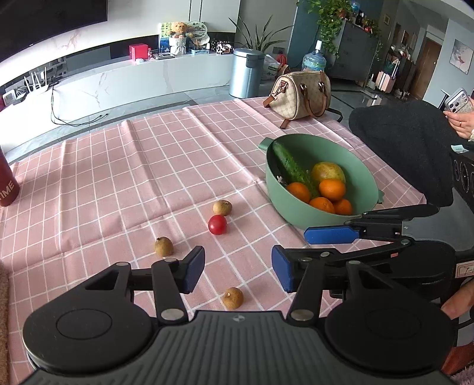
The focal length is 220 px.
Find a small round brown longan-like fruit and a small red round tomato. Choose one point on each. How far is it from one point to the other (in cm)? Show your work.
Small round brown longan-like fruit: pixel (233, 300), depth ~ 23.0 cm
Small red round tomato: pixel (218, 224), depth ~ 29.9 cm
Offset in the image plane ~ 8.2 cm
Depth offset = 29.9 - 23.0 = 6.9 cm
Total distance = sqrt(offset in the image plane**2 + depth offset**2) = sqrt(8.2**2 + 6.9**2) = 10.7 cm
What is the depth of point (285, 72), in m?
2.068
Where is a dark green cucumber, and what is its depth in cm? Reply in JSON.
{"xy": [296, 174], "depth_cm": 32.7}
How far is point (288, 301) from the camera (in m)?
0.254
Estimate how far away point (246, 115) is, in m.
0.571
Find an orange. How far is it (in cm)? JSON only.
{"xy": [296, 189], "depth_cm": 29.5}
